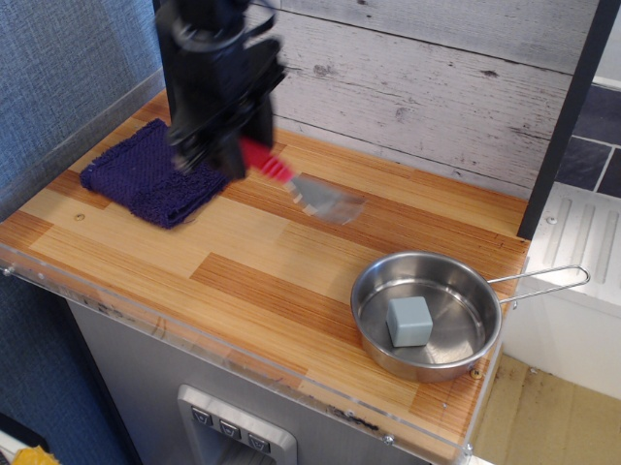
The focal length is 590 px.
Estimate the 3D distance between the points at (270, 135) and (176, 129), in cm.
8.0
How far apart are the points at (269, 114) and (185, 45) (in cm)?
8.8
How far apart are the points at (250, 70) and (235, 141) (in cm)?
4.5
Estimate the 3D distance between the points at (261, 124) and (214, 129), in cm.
4.4
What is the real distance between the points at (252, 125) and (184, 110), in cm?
6.2
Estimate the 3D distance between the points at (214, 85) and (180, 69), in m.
0.03
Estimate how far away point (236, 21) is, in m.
0.32
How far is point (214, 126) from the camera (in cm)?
36.0
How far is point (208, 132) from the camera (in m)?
0.36
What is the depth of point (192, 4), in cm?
30.0
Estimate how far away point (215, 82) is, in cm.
33.5
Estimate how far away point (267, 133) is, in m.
0.40
